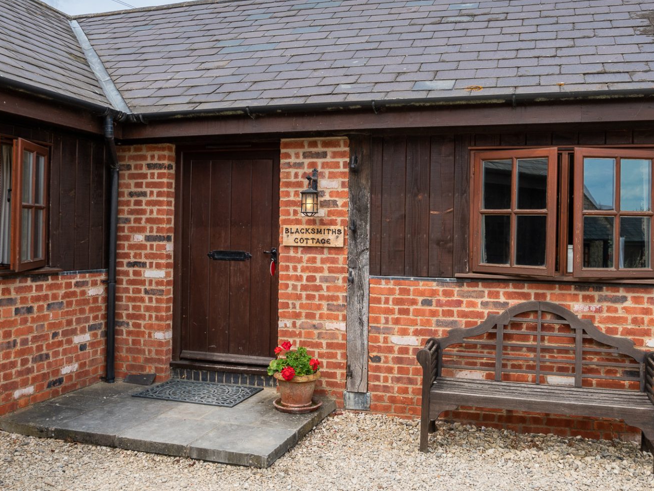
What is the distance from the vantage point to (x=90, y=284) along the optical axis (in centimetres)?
595

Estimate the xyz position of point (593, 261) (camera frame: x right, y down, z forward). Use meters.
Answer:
(2.10, 0.12, 4.77)

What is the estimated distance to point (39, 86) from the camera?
4.93 meters

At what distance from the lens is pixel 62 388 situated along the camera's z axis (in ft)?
18.6

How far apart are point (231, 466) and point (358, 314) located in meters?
1.72

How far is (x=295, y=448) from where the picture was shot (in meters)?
4.66

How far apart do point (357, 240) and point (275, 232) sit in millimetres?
910

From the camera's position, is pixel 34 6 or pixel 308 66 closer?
pixel 308 66

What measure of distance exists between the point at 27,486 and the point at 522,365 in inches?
143

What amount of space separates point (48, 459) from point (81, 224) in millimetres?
2181

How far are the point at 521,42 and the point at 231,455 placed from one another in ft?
14.1

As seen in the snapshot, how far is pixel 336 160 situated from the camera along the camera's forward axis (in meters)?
5.45

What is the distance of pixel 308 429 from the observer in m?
4.97

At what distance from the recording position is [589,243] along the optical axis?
4769mm

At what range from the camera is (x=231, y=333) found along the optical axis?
6085 mm

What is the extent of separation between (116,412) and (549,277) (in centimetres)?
367

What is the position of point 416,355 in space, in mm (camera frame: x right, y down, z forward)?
(685, 825, 4639)

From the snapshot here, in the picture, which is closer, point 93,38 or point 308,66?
point 308,66

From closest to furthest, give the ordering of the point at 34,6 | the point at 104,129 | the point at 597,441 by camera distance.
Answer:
the point at 597,441, the point at 104,129, the point at 34,6

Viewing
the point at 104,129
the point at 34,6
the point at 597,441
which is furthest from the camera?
the point at 34,6

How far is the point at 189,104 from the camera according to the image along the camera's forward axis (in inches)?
223

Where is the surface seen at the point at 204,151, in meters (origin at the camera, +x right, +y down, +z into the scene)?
(-1.19, -0.92, 6.08)

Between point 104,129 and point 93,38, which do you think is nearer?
point 104,129
